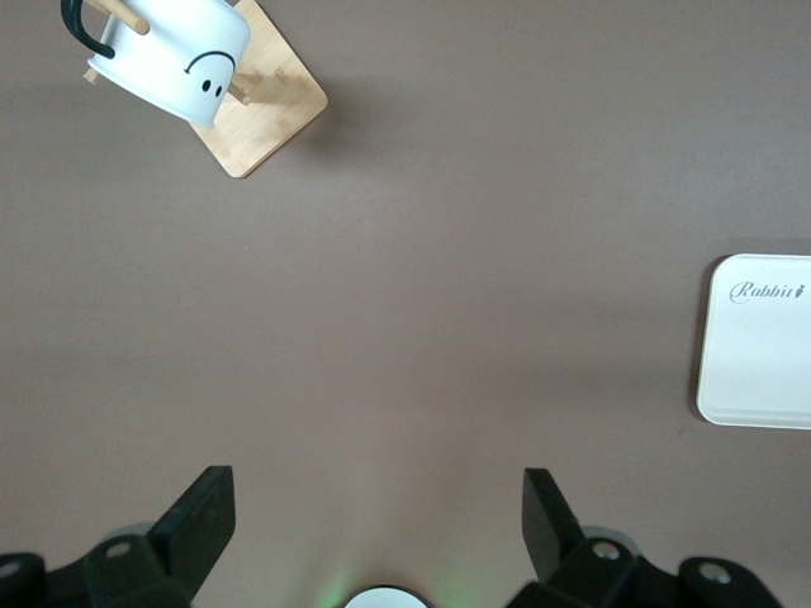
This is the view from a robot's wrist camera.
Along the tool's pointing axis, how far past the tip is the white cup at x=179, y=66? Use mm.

approximately 209 millimetres

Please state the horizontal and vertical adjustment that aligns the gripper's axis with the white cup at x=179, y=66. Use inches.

left by 6.2 inches and up by 8.7 inches

